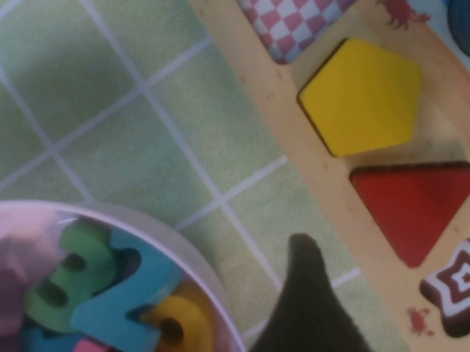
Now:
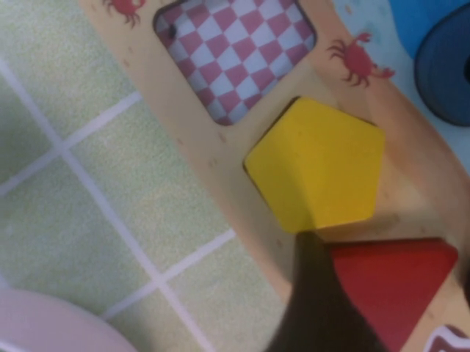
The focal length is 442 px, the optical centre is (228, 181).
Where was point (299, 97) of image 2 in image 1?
[347, 38]
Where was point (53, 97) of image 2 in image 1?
[137, 43]
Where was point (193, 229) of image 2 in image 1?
[251, 156]
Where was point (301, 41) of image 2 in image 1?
out of view
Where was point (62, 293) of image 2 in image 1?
[141, 209]
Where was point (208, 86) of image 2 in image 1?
[268, 31]
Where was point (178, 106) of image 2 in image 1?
[241, 49]
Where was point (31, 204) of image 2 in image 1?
[117, 134]
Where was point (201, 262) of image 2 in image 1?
[257, 185]
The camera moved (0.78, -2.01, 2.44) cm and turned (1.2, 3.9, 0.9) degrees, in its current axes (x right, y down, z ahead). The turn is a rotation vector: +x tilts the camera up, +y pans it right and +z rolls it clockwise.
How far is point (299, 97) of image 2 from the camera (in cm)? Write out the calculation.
Match in image 1: (347, 38)
Lens distortion: small
With the camera's turn undone = (347, 38) rotated by (-1.2, -3.9, -0.9) degrees = (312, 49)
Shift in y = 49 - 97 = -48 px
Pixels from centre = 49 - 181 = -132 px
Depth = (focal length · move down - pixels from centre · move ahead) / shift = (442 · (-2.01) - (-132) · 2.44) / (-48) = (-888.42 - (-322.08)) / (-48) = -566.34 / (-48) = 11.8 cm
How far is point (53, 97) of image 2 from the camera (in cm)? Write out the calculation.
Match in image 1: (137, 43)
Lens distortion: small
With the camera's turn undone = (137, 43) rotated by (-1.2, -3.9, -0.9) degrees = (104, 53)
Shift in x = 104 - 53 = 51 px
Pixels from centre = 104 - 228 = -124 px
Depth = (focal length · move right - pixels from centre · move ahead) / shift = (442 · 0.78 - (-124) · 2.44) / 51 = (344.76 - (-302.56)) / 51 = 647.32 / 51 = 12.7 cm
